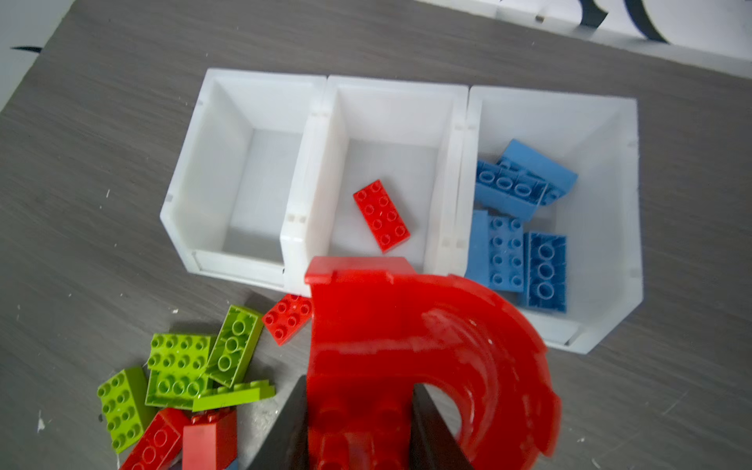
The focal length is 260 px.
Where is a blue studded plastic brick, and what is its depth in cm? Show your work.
Location: (544, 296)
Opposite edges: (524, 270), (565, 273)
Size in pixels = sqrt((565 - 524)^2 + (273 - 270)^2) = 41 px
Real size ≈ 3.5 cm
Depth = focal length * real size / size in pixels = 260 * 3.5 / 41 = 22.2 cm
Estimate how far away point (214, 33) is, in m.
0.369
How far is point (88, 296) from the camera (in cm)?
30.6
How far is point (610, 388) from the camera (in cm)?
22.6
